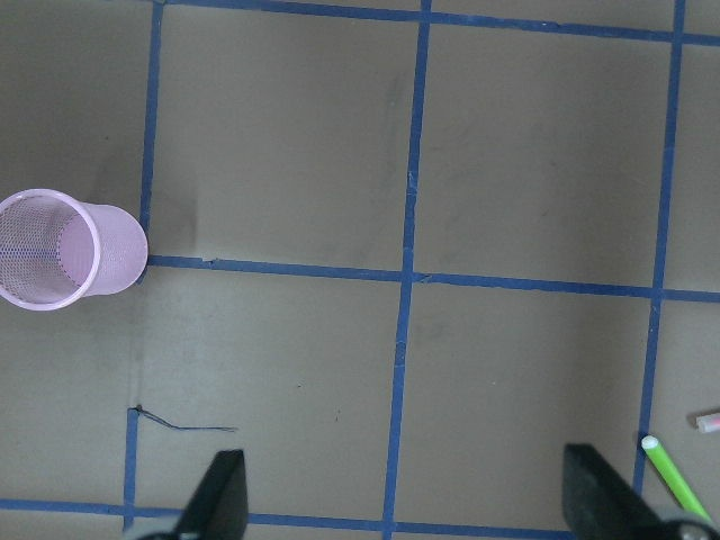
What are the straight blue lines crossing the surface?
Strips of blue tape
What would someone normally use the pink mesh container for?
Holding pens or small items
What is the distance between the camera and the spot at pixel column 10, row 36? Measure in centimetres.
Its depth is about 47.4 cm.
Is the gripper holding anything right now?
No, there is nothing between the gripper's dark fingers.
